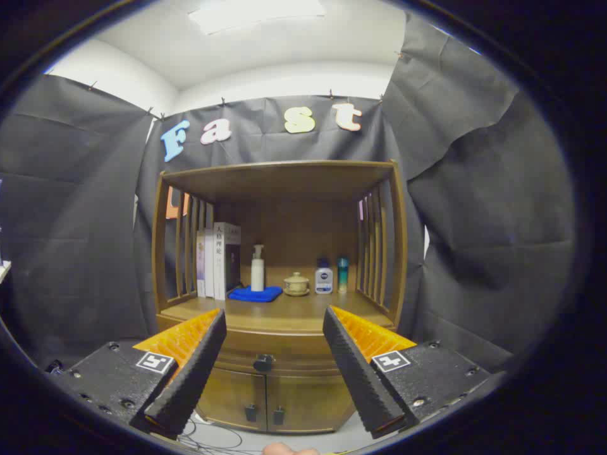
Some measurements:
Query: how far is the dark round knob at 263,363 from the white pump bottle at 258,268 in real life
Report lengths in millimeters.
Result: Between the white pump bottle at 258,268 and the dark round knob at 263,363, the distance is 400 mm.
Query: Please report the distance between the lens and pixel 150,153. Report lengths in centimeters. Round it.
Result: Seen from the camera, pixel 150,153 lies at a depth of 112 cm.
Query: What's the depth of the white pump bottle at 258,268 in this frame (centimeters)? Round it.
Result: The white pump bottle at 258,268 lies at roughly 68 cm from the camera.
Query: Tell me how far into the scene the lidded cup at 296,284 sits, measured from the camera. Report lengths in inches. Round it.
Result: The range from the camera to the lidded cup at 296,284 is 25 in.
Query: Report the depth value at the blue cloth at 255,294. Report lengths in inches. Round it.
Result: The blue cloth at 255,294 sits 23 in from the camera.
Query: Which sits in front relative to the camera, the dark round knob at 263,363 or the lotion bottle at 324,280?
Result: Between the dark round knob at 263,363 and the lotion bottle at 324,280, the one that comes first in depth is the dark round knob.
